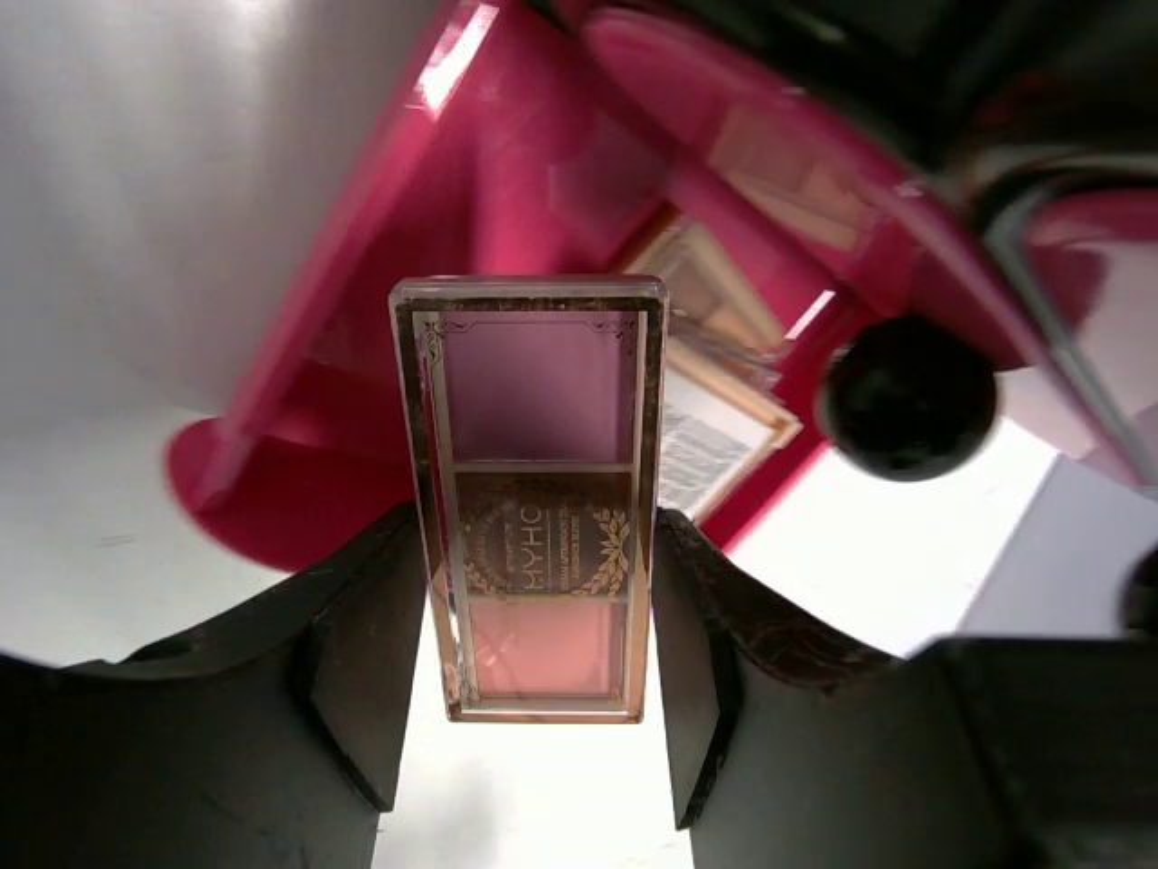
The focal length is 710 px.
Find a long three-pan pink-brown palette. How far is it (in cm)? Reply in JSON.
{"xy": [532, 375], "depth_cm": 12.6}
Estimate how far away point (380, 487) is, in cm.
18.3
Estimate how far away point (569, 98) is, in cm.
15.4
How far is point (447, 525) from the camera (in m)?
0.143
